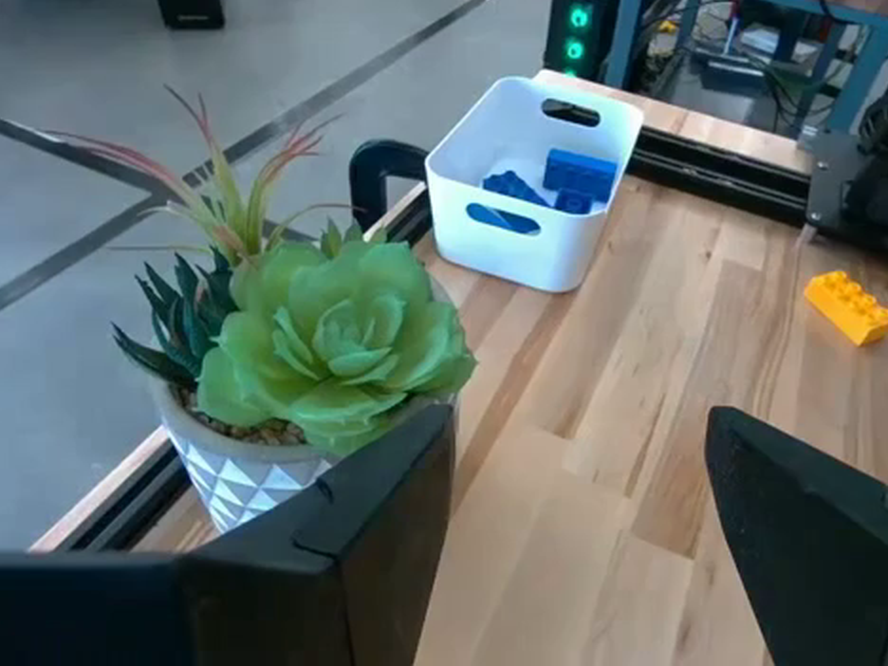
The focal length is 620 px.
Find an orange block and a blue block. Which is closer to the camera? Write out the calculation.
Orange block: pixel (862, 317), depth ≈ 48.1 cm
Blue block: pixel (583, 173), depth ≈ 55.6 cm
Depths: 48.1 < 55.6
Answer: orange block
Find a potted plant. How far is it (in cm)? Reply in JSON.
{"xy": [310, 333], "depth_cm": 22.8}
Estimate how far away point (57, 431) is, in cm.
133.7
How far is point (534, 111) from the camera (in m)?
0.579
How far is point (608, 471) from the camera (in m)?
0.379
